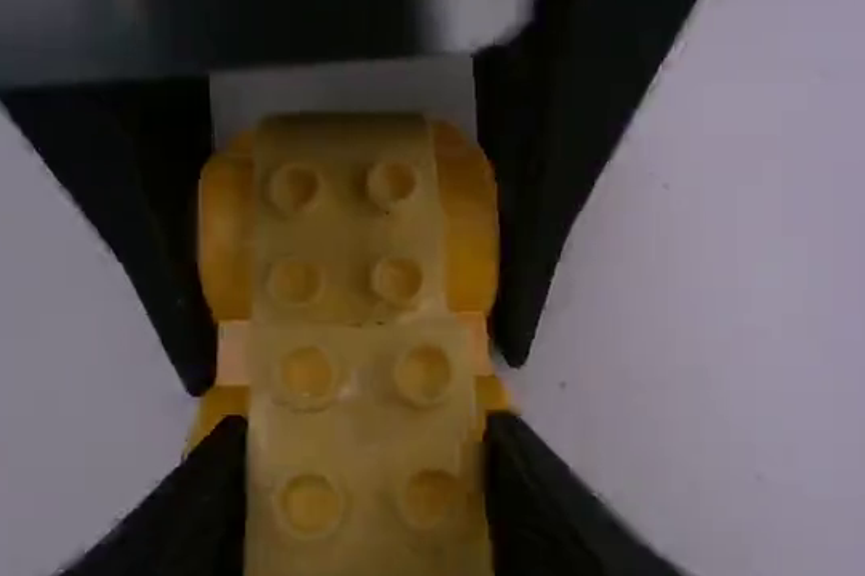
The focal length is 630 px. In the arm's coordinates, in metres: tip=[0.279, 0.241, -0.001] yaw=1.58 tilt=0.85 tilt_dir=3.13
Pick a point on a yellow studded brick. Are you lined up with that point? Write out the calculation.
Yellow studded brick: at (369, 445)
Where the gripper would land if it went straight down: (373, 448)
Error right in the picture ~ -0.001 m
Error up in the picture ~ -0.001 m
Picture right, in the arm's axes = (cos(yaw), sin(yaw)) = (cos(1.58), sin(1.58)) = (-0.009, 1.000)
Picture up, in the arm's axes = (-sin(yaw), cos(yaw)) = (-1.000, -0.009)
Move = error right * picture right + error up * picture up = -0.001 * (-0.009, 1.000) + (-0.001) * (-1.000, -0.009) = (0.001, -0.001) m
New position = tip + move = (0.279, 0.241) + (0.001, -0.001) = (0.280, 0.240) m
Distance to move = sqrt(0.001**2 + (-0.001)**2) = 0.001 m
Lined up (within 0.02 m)? 0.001 < 0.02, so yes
